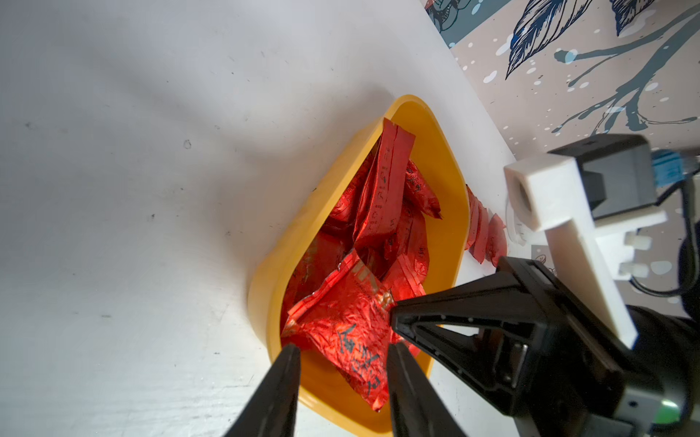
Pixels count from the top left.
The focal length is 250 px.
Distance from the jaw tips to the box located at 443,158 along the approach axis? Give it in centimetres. 20.3
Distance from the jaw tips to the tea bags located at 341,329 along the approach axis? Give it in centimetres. 3.9
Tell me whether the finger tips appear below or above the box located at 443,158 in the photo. below
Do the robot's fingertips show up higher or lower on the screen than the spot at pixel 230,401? higher
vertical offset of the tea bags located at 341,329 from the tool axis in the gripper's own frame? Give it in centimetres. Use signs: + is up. -3.5
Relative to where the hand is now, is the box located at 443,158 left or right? right
